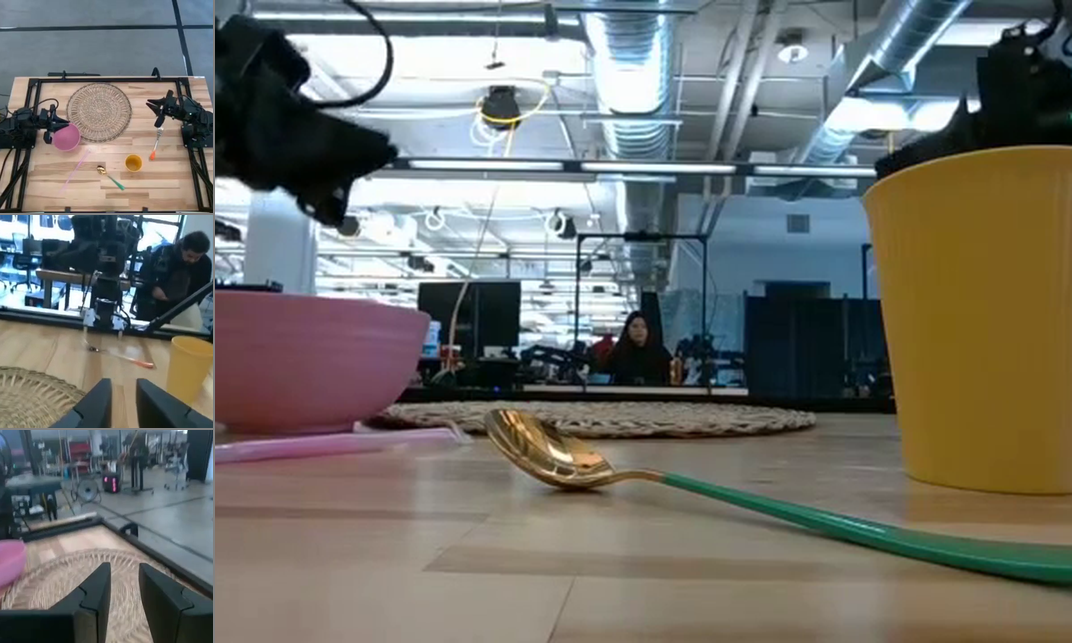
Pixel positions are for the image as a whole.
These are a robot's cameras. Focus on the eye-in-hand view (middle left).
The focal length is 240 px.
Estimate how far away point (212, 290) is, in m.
0.700
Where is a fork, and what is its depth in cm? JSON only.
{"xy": [120, 356], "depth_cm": 60.1}
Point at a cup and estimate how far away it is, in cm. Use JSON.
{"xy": [190, 367], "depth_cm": 40.4}
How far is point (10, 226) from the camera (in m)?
3.893
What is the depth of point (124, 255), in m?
0.493
